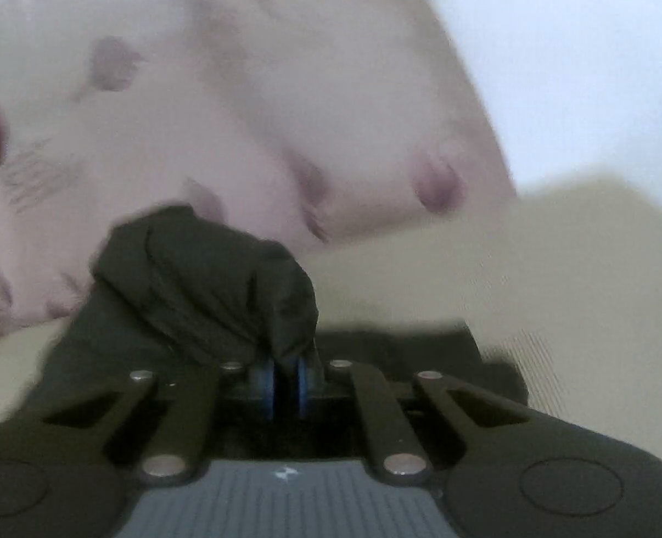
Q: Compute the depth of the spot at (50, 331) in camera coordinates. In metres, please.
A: 0.573
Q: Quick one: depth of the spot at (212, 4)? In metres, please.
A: 0.324
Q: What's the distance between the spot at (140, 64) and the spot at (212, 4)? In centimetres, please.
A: 13.9
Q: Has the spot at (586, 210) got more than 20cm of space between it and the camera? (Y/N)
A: Y.
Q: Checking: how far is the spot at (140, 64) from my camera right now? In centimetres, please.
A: 40.5
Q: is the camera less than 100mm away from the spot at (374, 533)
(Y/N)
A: Y.
